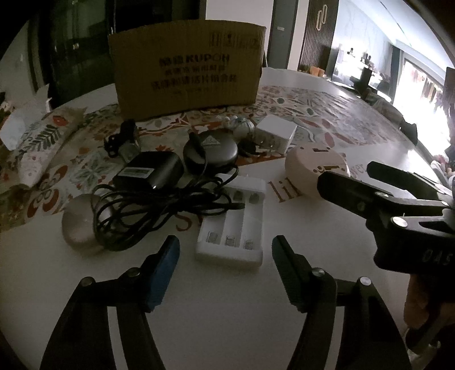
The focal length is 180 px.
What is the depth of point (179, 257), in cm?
11.9
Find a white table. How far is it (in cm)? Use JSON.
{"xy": [227, 312], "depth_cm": 9.7}
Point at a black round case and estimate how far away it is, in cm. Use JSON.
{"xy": [210, 150], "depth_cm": 15.3}
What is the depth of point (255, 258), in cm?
10.8
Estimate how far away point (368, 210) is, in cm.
6.8
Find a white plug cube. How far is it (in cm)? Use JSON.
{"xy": [275, 133], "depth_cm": 18.6}
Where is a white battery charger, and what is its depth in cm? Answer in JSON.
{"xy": [233, 224], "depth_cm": 12.9}
